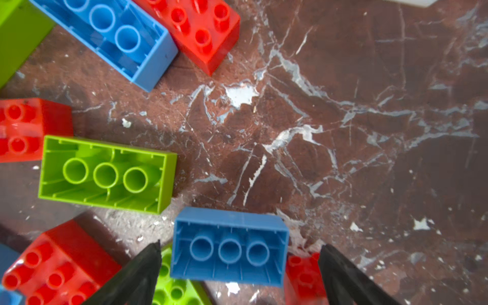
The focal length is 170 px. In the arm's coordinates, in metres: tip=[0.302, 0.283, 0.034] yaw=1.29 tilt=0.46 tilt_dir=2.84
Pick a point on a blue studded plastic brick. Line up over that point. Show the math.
Blue studded plastic brick: at (227, 246)
Where the gripper would land: (235, 247)
Offset right in the image ~ -0.004 m
Offset up in the image ~ -0.001 m
Image right, in the arm's axes = (cos(yaw), sin(yaw)) = (cos(1.29), sin(1.29)) = (0.277, 0.961)
Image up, in the arm's axes = (-sin(yaw), cos(yaw)) = (-0.961, 0.277)
Move = offset right * image right + offset up * image up = -0.004 * (0.277, 0.961) + (-0.001) * (-0.961, 0.277) = (0.000, -0.004) m
New position = tip + move = (0.302, 0.283) + (0.000, -0.004) = (0.302, 0.279) m
Distance to move = sqrt(0.000**2 + (-0.004)**2) = 0.004 m
Lined up to begin with (within 0.02 m)? 0.004 < 0.02, so yes
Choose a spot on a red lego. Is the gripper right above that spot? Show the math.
Red lego: at (63, 268)
Where the gripper would land: (235, 247)
Offset right in the image ~ -0.097 m
Offset up in the image ~ -0.010 m
Image right, in the arm's axes = (cos(yaw), sin(yaw)) = (cos(1.29), sin(1.29)) = (0.277, 0.961)
Image up, in the arm's axes = (-sin(yaw), cos(yaw)) = (-0.961, 0.277)
Move = offset right * image right + offset up * image up = -0.097 * (0.277, 0.961) + (-0.010) * (-0.961, 0.277) = (-0.017, -0.096) m
New position = tip + move = (0.302, 0.283) + (-0.017, -0.096) = (0.285, 0.187) m
Distance to move = sqrt((-0.017)**2 + (-0.096)**2) = 0.097 m
Lined up (within 0.02 m)? 0.097 >= 0.02, so no
